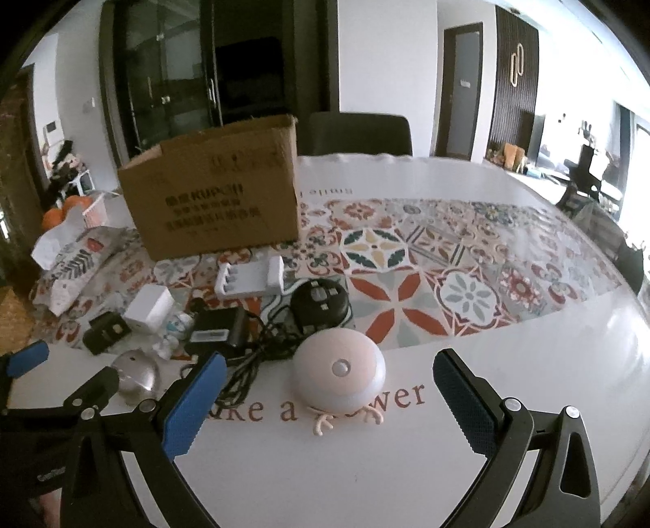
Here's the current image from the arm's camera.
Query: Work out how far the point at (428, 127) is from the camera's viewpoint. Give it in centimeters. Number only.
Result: 127.8
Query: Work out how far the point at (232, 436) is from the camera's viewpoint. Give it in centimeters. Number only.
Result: 15.2
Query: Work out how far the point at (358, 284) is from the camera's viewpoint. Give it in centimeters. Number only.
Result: 26.7
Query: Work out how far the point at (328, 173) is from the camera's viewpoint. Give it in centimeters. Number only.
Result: 51.9
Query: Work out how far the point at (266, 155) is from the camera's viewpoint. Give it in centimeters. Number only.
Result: 22.9
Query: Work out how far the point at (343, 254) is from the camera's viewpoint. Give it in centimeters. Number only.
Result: 30.5
